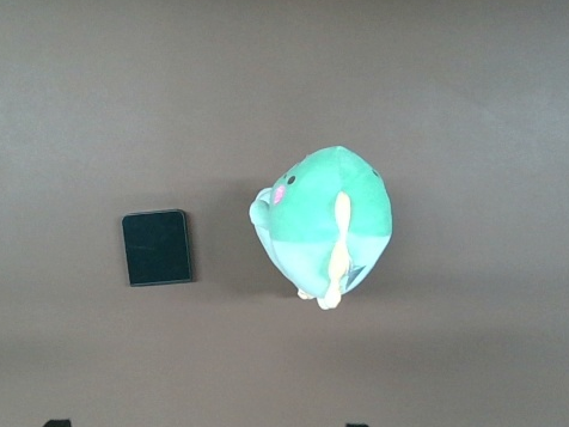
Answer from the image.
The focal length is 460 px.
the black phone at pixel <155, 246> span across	7.4 centimetres.
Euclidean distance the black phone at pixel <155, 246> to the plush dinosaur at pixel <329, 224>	24.7 centimetres.
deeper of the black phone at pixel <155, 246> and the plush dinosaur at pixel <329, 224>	The black phone.
